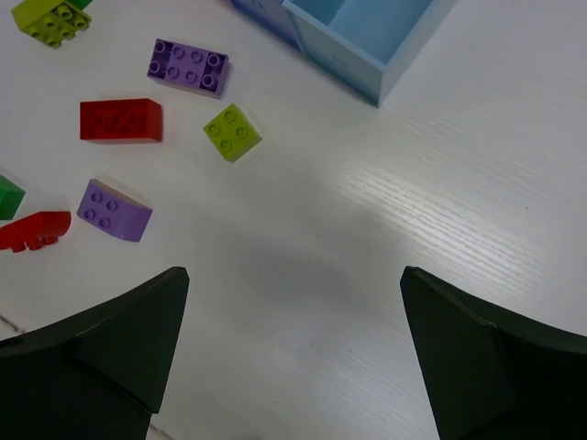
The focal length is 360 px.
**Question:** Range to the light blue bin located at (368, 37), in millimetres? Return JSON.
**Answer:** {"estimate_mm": 271}

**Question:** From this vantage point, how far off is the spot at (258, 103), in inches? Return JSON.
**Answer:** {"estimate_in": 11.4}

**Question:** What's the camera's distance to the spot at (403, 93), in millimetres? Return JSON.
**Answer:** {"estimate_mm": 270}

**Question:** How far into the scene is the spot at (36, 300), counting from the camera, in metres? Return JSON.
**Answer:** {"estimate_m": 0.336}

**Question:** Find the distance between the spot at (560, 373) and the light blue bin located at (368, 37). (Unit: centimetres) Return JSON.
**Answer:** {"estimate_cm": 26.9}

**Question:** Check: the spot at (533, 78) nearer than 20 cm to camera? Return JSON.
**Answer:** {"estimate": false}

